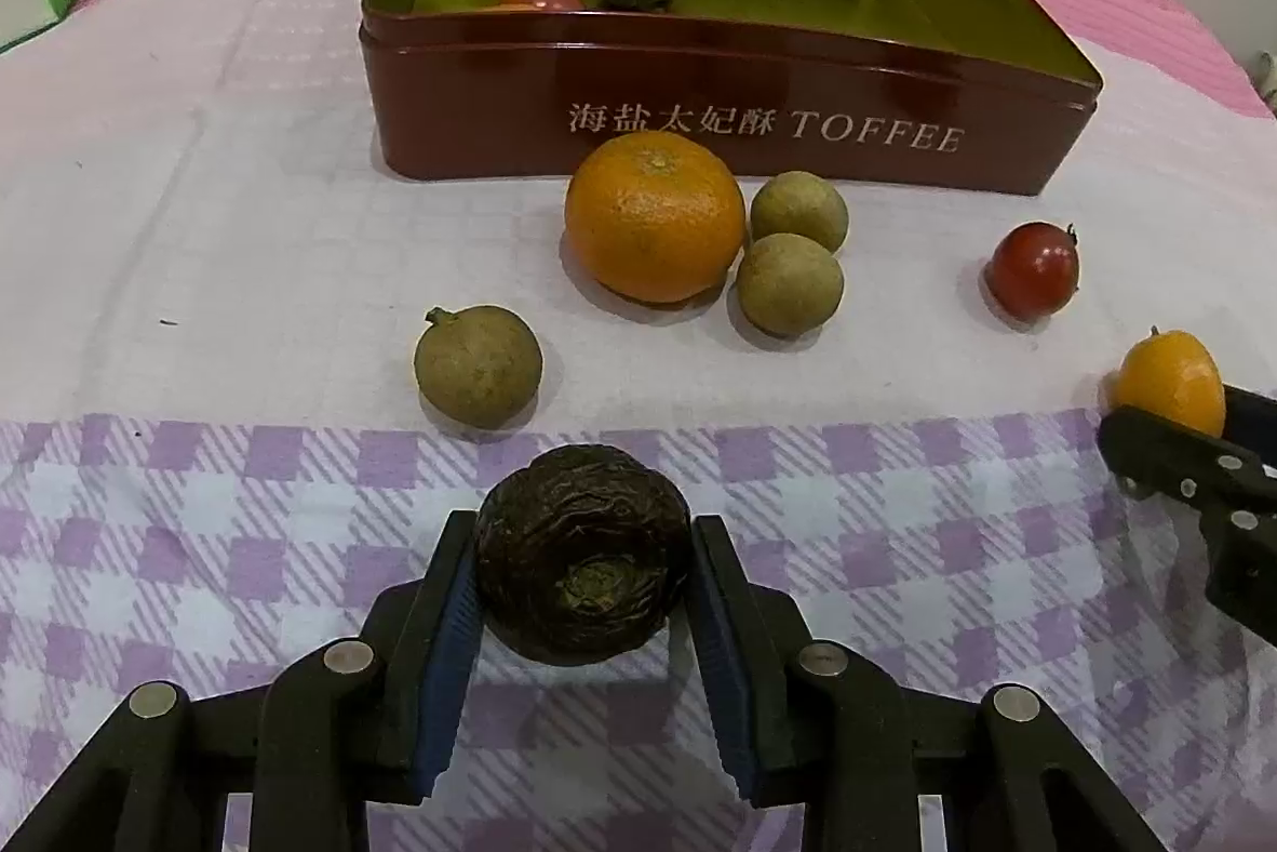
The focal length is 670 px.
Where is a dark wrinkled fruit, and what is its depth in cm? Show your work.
Pixel: (581, 535)
Edges: (475, 561), (691, 547)
Size in the image = sqrt((691 - 475)^2 + (561 - 547)^2) = 216 px
Real size ≈ 3.6 cm
Distance = focal length * real size / size in the image = 670 * 3.6 / 216 = 11.2 cm
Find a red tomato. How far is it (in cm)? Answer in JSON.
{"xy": [1032, 273], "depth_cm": 15.4}
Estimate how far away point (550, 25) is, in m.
0.143
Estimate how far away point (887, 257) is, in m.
0.176
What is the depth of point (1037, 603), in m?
0.125
